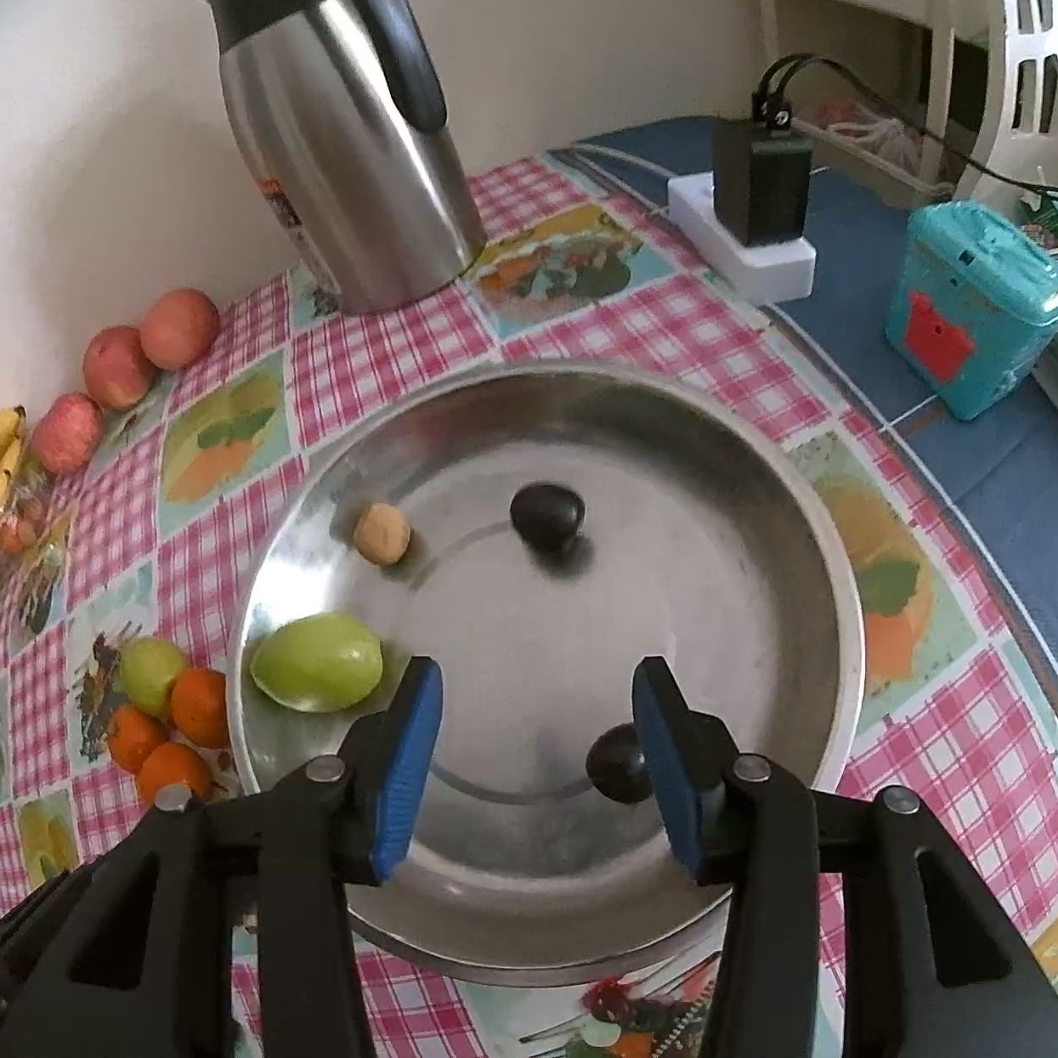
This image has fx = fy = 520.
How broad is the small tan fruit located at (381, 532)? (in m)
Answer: About 0.026m.
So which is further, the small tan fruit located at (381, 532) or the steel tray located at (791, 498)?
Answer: The small tan fruit.
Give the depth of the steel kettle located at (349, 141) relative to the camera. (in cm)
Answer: About 21.5cm.
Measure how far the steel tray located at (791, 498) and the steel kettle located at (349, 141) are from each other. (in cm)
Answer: About 28.7cm.
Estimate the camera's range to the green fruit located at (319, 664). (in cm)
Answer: About 17.6cm.
